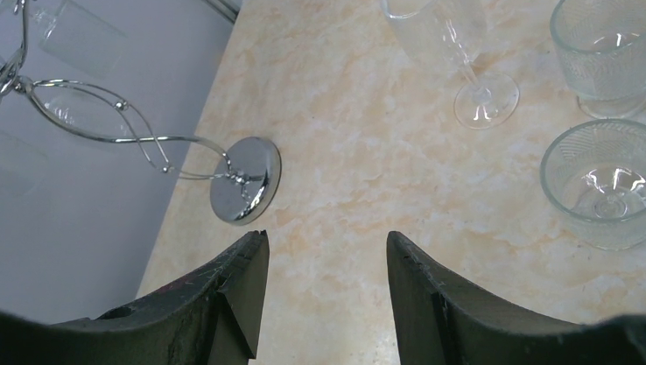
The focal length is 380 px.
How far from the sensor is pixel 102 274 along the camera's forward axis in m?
0.729

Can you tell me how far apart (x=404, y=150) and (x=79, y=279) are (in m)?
0.638

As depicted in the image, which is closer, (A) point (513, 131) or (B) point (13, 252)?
(A) point (513, 131)

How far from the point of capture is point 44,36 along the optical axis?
25.13 inches

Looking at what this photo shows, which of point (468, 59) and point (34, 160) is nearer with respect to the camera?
point (468, 59)

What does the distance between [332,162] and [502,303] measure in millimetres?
439

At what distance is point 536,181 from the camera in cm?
34.6

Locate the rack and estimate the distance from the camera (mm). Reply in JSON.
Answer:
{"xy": [95, 132], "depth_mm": 706}

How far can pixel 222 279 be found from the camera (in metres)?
0.095

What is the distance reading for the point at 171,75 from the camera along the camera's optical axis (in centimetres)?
80.5

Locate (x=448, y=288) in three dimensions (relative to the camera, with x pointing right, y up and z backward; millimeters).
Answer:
(30, -25, -88)

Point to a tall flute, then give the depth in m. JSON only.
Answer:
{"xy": [453, 27], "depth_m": 0.285}

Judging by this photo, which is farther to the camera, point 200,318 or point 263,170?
point 263,170

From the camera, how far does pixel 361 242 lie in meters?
0.445

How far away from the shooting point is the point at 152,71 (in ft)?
2.547

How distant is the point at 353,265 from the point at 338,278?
0.082 ft

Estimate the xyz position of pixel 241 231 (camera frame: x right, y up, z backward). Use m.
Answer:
(-0.126, -0.076, -0.587)

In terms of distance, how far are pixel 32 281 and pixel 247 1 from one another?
0.680 meters

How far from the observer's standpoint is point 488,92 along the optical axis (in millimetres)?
407
